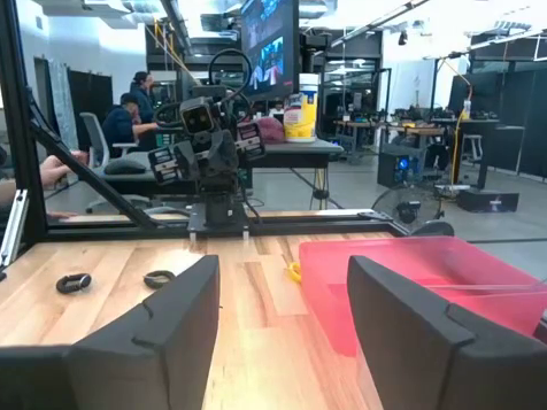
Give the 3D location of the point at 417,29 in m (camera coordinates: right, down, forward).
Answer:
(1.984, -2.428, 5.247)

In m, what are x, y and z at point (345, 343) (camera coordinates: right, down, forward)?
(0.076, 0.149, 0.401)

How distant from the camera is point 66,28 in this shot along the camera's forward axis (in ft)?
15.197

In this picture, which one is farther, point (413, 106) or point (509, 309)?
point (413, 106)

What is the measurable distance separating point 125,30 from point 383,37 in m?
3.570

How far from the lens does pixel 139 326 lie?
0.204 feet

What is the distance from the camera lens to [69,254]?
651 mm

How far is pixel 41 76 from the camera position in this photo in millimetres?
4555

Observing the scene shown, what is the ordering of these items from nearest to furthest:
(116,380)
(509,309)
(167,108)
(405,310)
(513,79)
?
(116,380)
(405,310)
(509,309)
(167,108)
(513,79)

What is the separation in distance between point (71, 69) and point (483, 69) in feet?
17.883

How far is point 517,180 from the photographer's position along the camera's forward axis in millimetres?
5157

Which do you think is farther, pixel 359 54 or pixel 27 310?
pixel 359 54

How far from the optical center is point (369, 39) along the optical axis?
211.87 inches

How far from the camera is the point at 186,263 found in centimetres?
62.4

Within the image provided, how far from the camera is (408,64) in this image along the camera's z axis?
5278 millimetres

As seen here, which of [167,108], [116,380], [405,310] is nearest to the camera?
[116,380]

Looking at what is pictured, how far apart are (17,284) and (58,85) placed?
16.691 ft

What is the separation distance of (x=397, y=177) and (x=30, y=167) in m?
4.645

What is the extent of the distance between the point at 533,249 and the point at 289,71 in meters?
2.896

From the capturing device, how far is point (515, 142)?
496.1 cm

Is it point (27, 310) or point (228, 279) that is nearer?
point (27, 310)

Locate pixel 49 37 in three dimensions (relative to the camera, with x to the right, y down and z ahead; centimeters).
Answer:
(-286.3, -215.0, 457.6)

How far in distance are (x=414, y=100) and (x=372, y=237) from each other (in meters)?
5.115
